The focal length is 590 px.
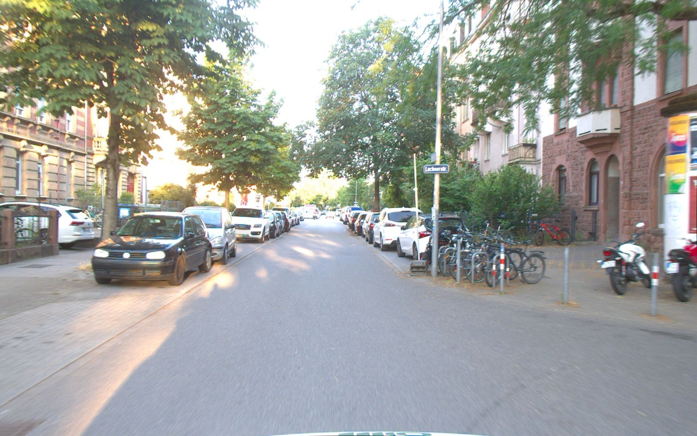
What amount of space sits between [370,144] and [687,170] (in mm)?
26345

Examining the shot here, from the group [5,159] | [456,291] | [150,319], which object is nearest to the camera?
[150,319]

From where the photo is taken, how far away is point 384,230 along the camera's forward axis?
23129mm

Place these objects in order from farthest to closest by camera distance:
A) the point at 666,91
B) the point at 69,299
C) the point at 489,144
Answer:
the point at 489,144 > the point at 666,91 > the point at 69,299

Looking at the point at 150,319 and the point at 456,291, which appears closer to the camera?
the point at 150,319

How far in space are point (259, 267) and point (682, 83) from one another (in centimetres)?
1535

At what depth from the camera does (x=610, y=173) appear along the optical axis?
2511 cm

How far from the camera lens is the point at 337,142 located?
137 feet

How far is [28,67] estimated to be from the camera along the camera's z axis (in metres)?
14.9

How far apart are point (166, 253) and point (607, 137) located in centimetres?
1917

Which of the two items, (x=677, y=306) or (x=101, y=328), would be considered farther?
(x=677, y=306)

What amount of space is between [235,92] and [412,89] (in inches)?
591

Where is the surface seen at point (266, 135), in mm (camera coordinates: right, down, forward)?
(-4648, -3958, 30992)

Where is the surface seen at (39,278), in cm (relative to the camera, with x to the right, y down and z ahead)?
(-665, 129, 1239)

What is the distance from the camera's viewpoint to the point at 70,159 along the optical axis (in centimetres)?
3440

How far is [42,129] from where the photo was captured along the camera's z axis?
30468 mm

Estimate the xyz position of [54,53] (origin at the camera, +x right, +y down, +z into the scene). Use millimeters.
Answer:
(-6086, -3118, 11899)

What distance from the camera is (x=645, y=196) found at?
863 inches

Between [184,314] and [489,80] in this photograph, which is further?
[489,80]

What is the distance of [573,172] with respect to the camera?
28.5 meters

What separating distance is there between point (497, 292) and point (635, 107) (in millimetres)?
14605

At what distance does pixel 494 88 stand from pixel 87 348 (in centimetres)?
1503

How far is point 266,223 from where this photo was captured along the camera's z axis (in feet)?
94.9
